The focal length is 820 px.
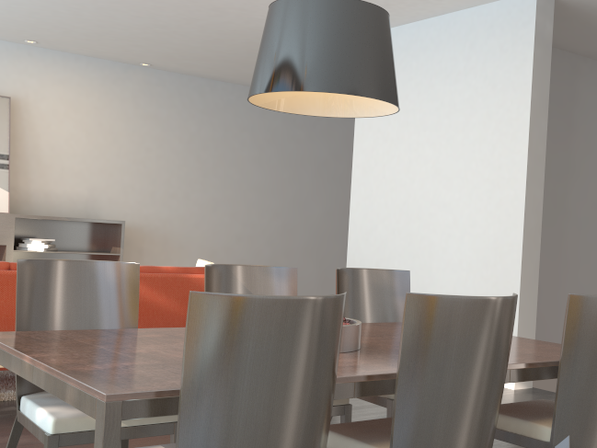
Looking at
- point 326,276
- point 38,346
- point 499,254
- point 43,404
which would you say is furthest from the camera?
point 326,276

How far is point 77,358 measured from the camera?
8.14 feet

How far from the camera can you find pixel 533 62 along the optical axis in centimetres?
632

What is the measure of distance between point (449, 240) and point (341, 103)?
3.89 m

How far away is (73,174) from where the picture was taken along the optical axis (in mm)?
10163

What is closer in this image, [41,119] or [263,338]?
[263,338]

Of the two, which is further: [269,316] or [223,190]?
[223,190]

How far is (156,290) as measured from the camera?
5.55m

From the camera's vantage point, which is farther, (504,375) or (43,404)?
(43,404)

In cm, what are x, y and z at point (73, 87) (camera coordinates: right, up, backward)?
(-272, 165, -1015)

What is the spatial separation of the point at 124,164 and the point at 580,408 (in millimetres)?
8463

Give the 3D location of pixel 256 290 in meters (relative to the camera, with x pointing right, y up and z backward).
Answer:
(-0.19, -0.30, -3.76)

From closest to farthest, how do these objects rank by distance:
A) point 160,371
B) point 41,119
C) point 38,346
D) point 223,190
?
point 160,371 → point 38,346 → point 41,119 → point 223,190

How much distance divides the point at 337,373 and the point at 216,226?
8.96m

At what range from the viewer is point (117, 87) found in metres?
10.5

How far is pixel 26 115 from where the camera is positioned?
32.3ft

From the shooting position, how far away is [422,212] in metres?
7.27

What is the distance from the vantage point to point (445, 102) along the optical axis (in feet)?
23.3

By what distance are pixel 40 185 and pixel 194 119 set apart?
7.27 feet

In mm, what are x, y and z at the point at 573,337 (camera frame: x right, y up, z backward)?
(966, -398, -2799)

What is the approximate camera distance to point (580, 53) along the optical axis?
8.21 meters

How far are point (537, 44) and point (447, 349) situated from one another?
460cm

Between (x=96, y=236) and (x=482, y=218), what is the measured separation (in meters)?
5.32
